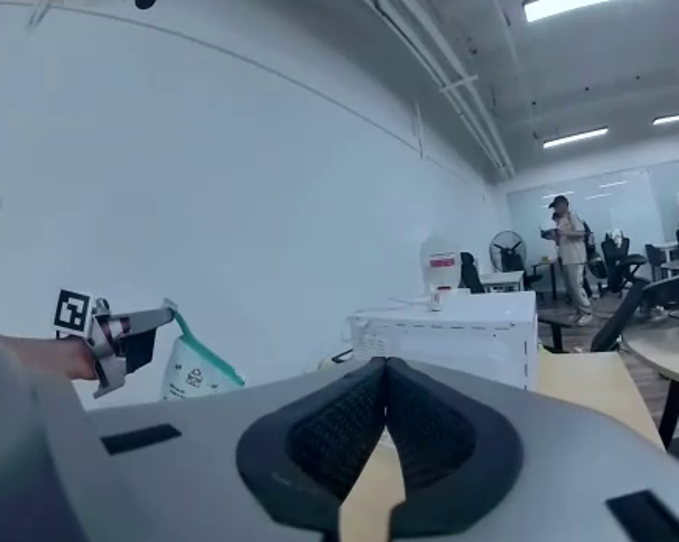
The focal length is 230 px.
<question>Determine whether point (492, 86) is positioned farther from the camera than the pouch at (193, 374). Reply YES or NO.</question>
<answer>YES.</answer>
<question>Point (491, 175) from the pouch at (193, 374), distance? Use a full sentence.</question>
<answer>The 3D distance between point (491, 175) and the pouch at (193, 374) comes to 5.71 m.</answer>
<question>Find the distance between point (441, 211) and the camera. Use a full sentence.</question>
<answer>As far as I can tell, point (441, 211) is 2.20 m from the camera.</answer>
<question>What's the camera depth reading for point (567, 52)? Use a full sentence.</question>
<answer>Seen from the camera, point (567, 52) lies at a depth of 1.40 m.</answer>
<question>What is the distance between point (441, 211) and point (492, 86), measured point to point? Use a full sentence.</question>
<answer>Taking depth into account, point (441, 211) and point (492, 86) are 2.61 m apart.</answer>
